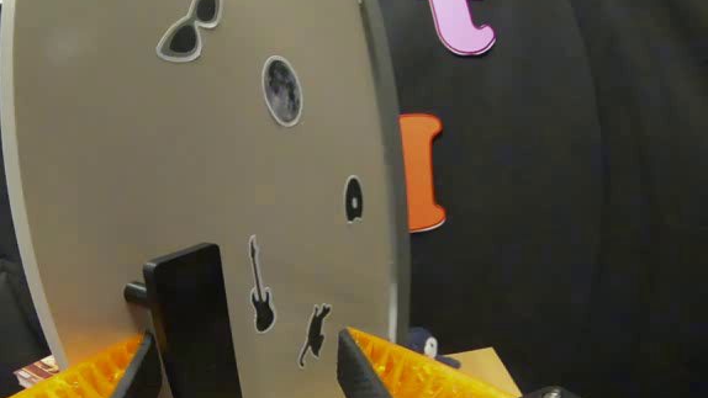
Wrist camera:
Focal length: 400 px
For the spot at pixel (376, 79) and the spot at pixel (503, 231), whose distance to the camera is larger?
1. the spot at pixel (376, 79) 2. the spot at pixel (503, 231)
2.
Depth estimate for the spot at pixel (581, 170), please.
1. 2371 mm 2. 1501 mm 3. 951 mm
3.
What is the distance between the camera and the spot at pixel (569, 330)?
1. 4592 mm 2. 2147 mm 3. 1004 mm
3.
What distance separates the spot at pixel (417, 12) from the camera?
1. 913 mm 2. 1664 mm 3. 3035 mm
1.
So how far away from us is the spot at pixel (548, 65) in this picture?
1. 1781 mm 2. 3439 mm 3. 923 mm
3.
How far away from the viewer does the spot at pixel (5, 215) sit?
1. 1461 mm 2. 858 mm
2.
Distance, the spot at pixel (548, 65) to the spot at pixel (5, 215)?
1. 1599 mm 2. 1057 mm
1.
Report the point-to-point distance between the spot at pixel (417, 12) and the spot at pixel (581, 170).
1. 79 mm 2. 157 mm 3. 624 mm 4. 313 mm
3.
